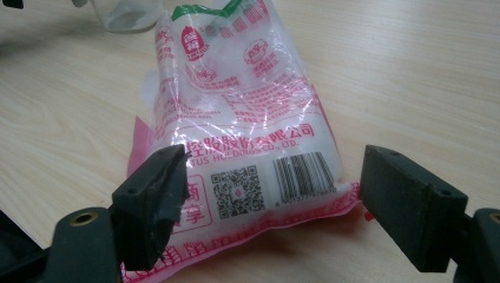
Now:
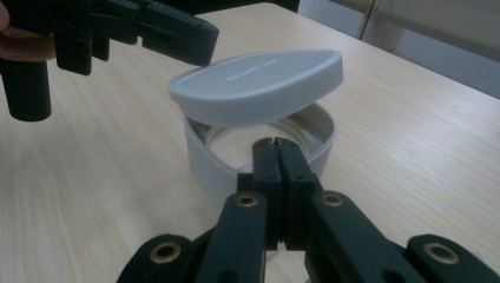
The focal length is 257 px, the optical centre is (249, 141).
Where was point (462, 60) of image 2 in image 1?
out of view
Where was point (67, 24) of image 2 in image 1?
out of view
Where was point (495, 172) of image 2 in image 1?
out of view
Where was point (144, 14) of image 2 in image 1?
out of view
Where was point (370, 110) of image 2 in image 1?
out of view
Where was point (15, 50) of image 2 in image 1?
out of view
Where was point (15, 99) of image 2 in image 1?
out of view
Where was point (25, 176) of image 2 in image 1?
out of view
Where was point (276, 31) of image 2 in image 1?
out of view
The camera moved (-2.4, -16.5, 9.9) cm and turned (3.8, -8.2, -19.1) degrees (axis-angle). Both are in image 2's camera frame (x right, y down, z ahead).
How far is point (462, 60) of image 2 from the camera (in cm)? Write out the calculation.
Match in image 1: out of view, so can't triangulate
Depth: about 175.8 cm
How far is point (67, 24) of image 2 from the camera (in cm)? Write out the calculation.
Match in image 1: out of view, so can't triangulate
Depth: about 12.9 cm
